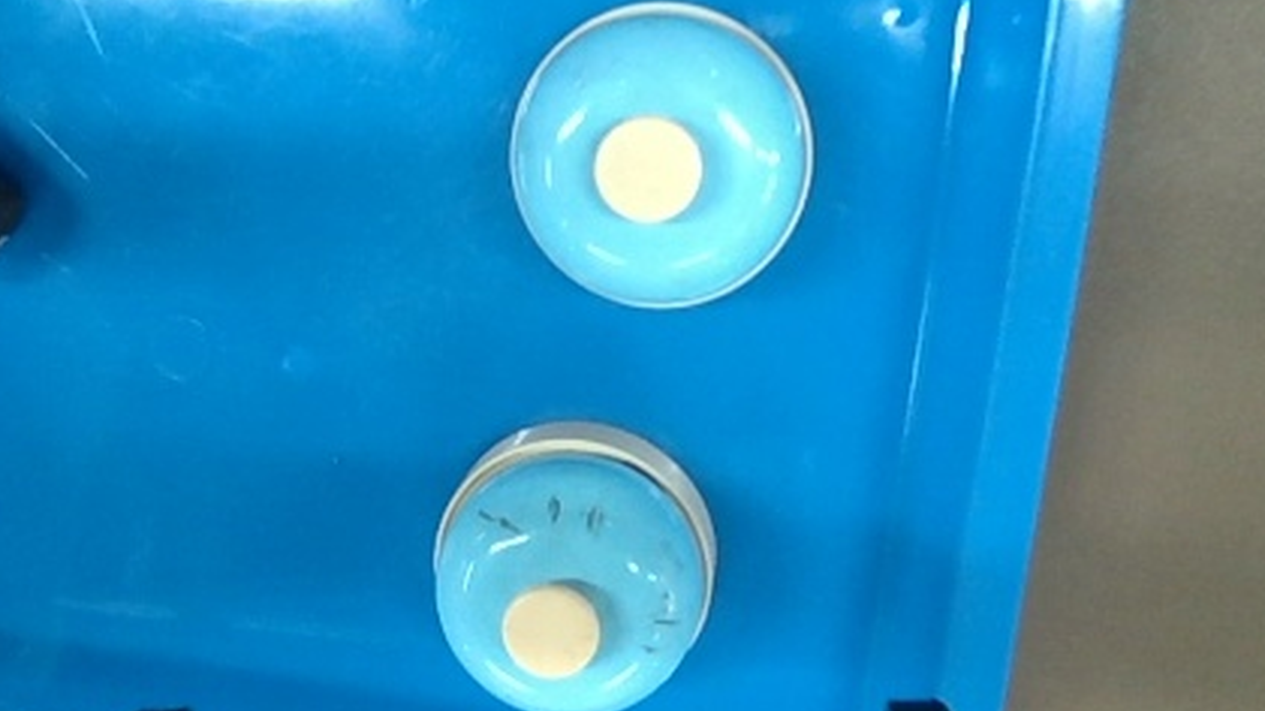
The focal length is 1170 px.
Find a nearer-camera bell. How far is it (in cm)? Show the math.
Location: (664, 155)
Opposite edges: (554, 47), (770, 262)
Span in the image = sqrt((770 - 554)^2 + (262 - 47)^2) = 305 px
Actual span: about 6.0 cm
Distance = focal length * actual span / span in the image = 1170 * 6.0 / 305 = 23.0 cm
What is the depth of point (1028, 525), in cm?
23.4
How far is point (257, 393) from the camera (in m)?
0.281
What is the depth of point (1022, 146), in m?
0.223
